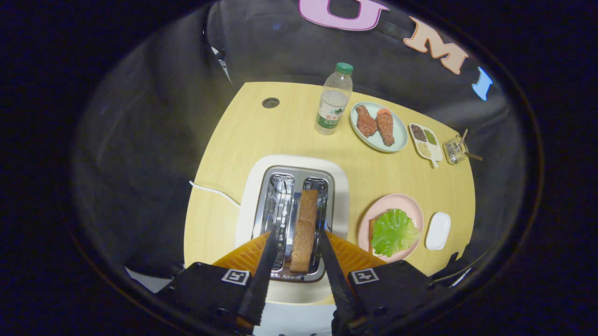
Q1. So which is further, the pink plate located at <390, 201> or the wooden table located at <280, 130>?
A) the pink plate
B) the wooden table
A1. B

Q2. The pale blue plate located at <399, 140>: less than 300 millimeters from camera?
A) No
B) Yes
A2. A

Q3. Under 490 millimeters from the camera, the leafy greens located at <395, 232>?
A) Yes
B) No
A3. A

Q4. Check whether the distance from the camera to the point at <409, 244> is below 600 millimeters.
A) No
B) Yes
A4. B

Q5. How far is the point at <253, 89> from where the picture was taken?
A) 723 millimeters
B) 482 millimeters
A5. B

